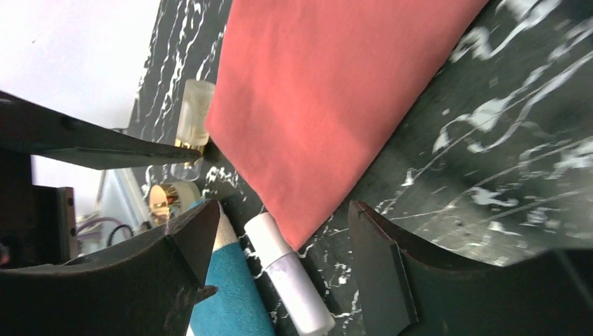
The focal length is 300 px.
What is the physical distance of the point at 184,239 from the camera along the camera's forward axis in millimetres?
105

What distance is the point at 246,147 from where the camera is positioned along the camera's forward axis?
29.5 cm

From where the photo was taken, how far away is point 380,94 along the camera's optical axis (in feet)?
0.63

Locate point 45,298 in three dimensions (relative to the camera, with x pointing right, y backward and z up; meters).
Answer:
(-0.041, -0.048, -0.021)

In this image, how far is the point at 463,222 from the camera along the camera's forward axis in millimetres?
188

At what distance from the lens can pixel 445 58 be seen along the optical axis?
17.8 cm

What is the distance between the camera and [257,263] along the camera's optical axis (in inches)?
13.06

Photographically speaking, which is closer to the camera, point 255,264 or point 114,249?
point 114,249

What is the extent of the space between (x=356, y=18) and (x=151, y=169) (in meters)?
0.42

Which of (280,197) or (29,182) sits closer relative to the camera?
(29,182)

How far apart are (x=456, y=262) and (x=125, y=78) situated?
2.039 feet

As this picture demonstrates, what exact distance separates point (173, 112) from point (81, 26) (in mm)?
202

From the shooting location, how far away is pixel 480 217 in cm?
18.1

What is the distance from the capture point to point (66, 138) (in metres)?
0.15

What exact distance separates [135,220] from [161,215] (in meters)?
0.24

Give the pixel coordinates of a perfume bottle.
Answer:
[189,126]

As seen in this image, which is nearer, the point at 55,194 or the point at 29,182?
the point at 29,182

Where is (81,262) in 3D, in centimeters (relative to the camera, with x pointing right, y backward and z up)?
(-5.4, -7.5, -2.3)
